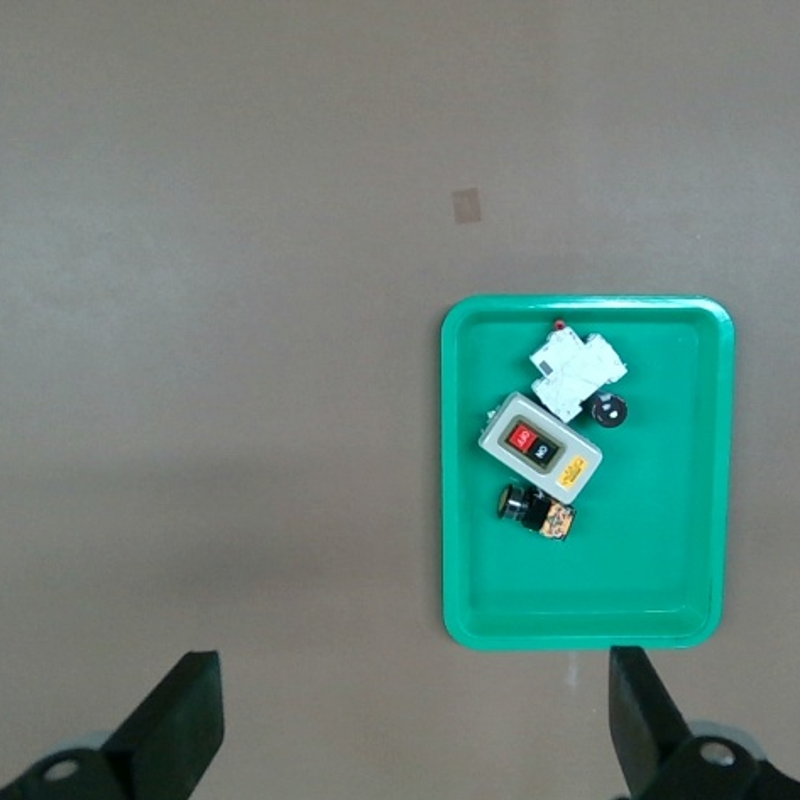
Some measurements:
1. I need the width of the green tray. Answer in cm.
around 26.1 cm
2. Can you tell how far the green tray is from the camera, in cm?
around 63.2 cm
